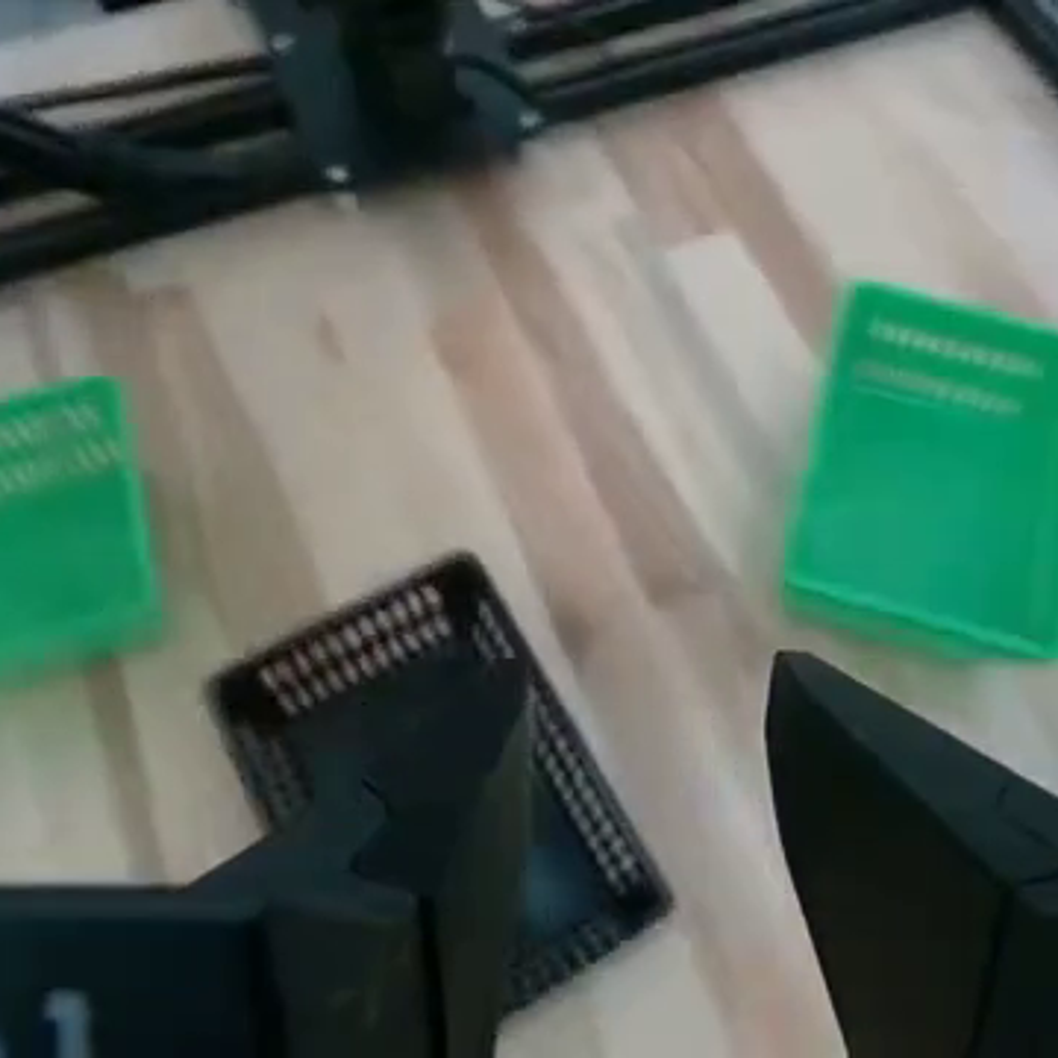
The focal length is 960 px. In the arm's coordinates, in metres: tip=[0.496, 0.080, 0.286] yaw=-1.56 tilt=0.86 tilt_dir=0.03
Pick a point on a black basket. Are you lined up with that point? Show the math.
Black basket: at (371, 692)
Going straight down, the gripper lands at: (607, 940)
Gap right in the picture ≈ -0.097 m
Gap up in the picture ≈ 0.099 m
Picture right, in the arm's axes = (cos(yaw), sin(yaw)) = (cos(-1.56), sin(-1.56)) = (0.011, -1.000)
Picture up, in the arm's axes = (-sin(yaw), cos(yaw)) = (1.000, 0.011)
Move = gap right × picture right + gap up × picture up = -0.097 × (0.011, -1.000) + 0.099 × (1.000, 0.011) = (0.098, 0.098) m
Goal = tip + move = (0.496, 0.080) + (0.098, 0.098) = (0.594, 0.178) m
Distance to move = √(0.098² + 0.098²) = 0.139 m
Lined up (within 0.02 m)? 0.139 ≥ 0.02, so no
